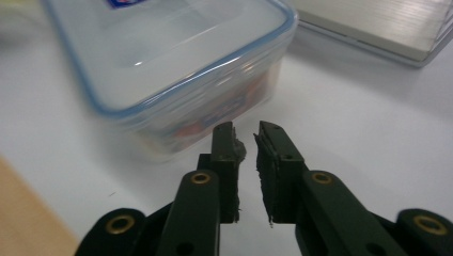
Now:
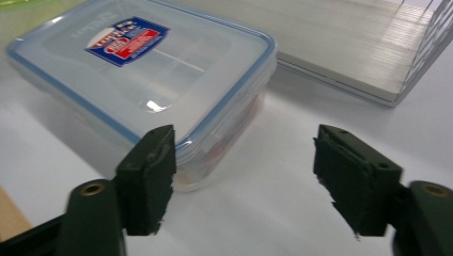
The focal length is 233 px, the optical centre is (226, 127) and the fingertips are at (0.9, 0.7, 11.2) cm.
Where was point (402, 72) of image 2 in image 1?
[433, 28]
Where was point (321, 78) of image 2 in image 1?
[341, 38]
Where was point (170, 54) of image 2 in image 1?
[170, 7]
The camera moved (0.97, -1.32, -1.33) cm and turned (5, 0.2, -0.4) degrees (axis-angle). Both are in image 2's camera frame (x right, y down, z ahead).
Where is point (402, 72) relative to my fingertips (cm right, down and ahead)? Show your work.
In image 1: (433, 28)
Lens distortion: small
Without the rotation = (433, 28) rotated by (-5, -0.2, 0.4) degrees = (426, 53)
Shift in x = 426 - 402 = 24 px
Pixels from centre = 426 - 226 = 200 px
Depth = (focal length * move right - pixels from centre * move ahead) / shift = (233 * 0.97 - 200 * (-1.33)) / 24 = (226.01 - (-266)) / 24 = 492.01 / 24 = 20.5 cm
Right of the camera: about 15.7 cm
Down from the camera: about -5.0 cm
From the fingertips = (right, down, depth) - fingertips = (15.7, -5.0, 20.5) - (0.9, 0.7, 11.2) = (14.8, -5.7, 9.3) cm
Between the fingers? no
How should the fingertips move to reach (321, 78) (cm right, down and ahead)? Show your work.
In image 1: (341, 38)
Lens distortion: small
Without the rotation = (341, 38) rotated by (-5, -0.2, 0.4) degrees = (337, 61)
Shift in y = 61 - 78 = -17 px
Pixels from centre = 61 - 127 = -66 px
Depth = (focal length * move down - pixels from centre * move ahead) / shift = (233 * (-1.32) - (-66) * (-1.33)) / (-17) = (-307.56 - 87.78) / (-17) = -395.34 / (-17) = 23.3 cm
Right of the camera = (x - centre x) * depth / focal length = (321 - 226) * 23.3 / 233 = 9.5 cm
Down from the camera = (y - centre y) * depth / focal length = (78 - 127) * 23.3 / 233 = -4.9 cm
From the fingertips = (right, down, depth) - fingertips = (9.5, -4.9, 23.3) - (0.9, 0.7, 11.2) = (8.6, -5.6, 12.1) cm
Between the fingers? no
